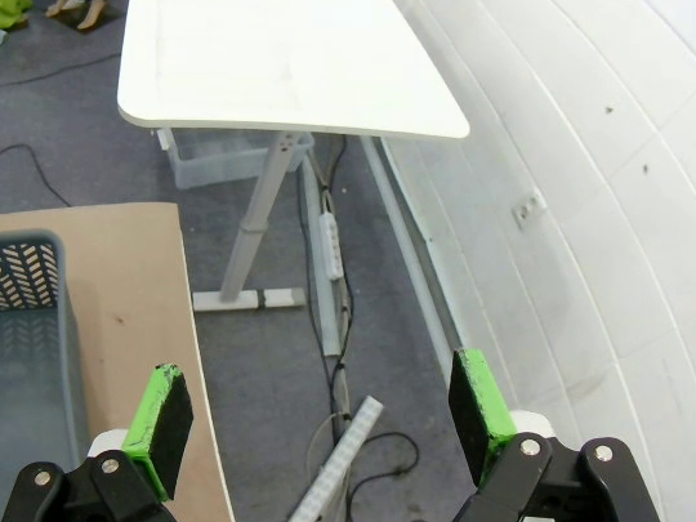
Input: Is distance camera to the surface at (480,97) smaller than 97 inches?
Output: Yes
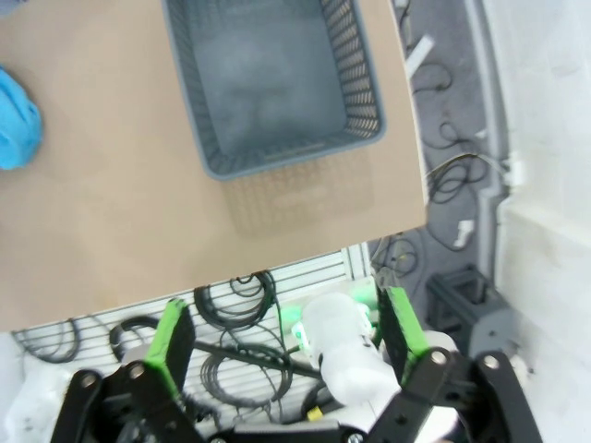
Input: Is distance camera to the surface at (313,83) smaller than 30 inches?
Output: Yes
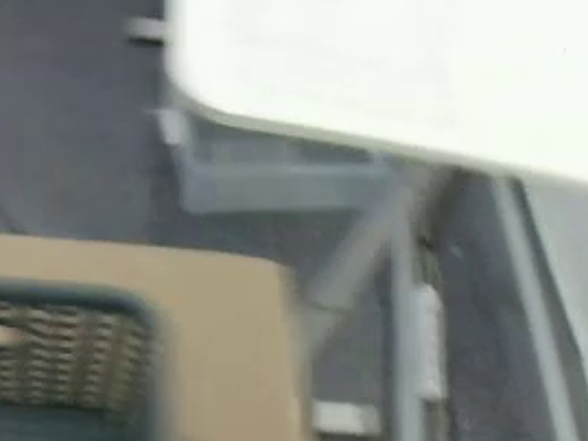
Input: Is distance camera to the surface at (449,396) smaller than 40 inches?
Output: No
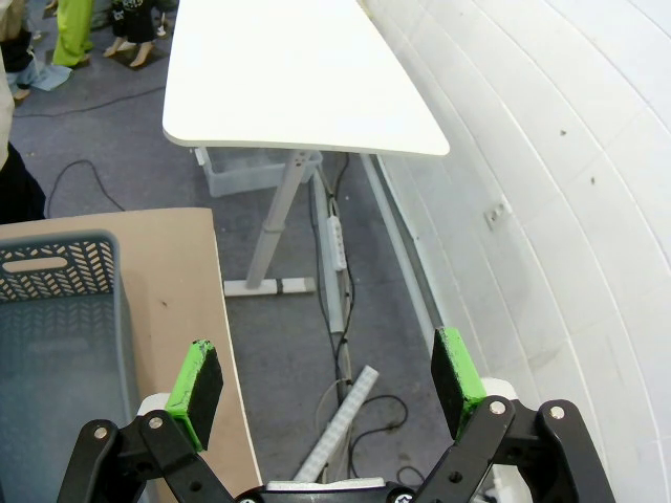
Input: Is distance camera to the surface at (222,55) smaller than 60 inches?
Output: Yes
